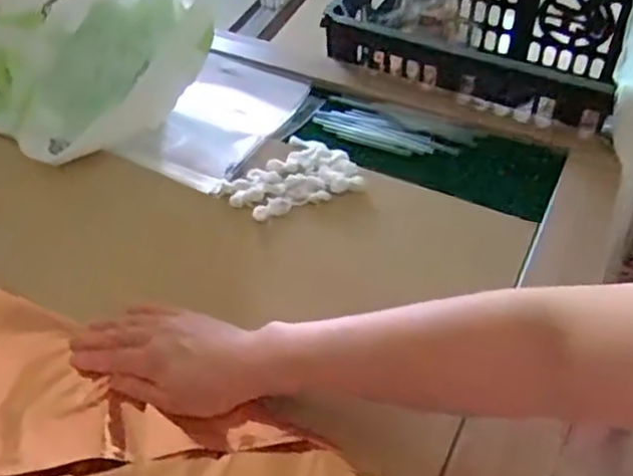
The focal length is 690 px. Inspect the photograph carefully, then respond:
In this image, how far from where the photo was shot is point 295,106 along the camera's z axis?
745 mm

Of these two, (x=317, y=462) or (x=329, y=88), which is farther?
(x=329, y=88)

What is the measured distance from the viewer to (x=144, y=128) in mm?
706

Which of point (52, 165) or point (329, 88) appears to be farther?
point (329, 88)

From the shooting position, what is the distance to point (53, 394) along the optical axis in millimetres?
527

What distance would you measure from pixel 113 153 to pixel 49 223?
0.098 metres

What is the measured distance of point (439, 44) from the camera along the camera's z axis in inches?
40.01

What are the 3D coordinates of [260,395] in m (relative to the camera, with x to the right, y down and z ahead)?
(-0.043, 0.113, 0.513)

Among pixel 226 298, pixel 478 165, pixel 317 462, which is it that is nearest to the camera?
pixel 317 462

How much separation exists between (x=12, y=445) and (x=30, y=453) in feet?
0.052

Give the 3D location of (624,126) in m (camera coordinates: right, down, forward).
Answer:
(0.294, -0.111, 0.701)

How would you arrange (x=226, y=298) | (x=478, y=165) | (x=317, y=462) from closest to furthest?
(x=317, y=462), (x=226, y=298), (x=478, y=165)

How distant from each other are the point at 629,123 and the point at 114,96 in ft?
1.798

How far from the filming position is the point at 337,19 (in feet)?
2.570

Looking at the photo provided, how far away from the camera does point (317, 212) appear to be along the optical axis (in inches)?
25.52

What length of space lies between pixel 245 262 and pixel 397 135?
0.217 meters

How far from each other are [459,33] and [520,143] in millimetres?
366

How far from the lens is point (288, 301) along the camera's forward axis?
0.641 meters

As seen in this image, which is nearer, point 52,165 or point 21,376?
point 21,376

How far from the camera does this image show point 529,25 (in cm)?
99.4

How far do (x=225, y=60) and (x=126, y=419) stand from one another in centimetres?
45.6

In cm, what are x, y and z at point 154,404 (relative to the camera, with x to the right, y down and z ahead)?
(-12.1, 12.3, 51.5)

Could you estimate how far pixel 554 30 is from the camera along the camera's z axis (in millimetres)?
983
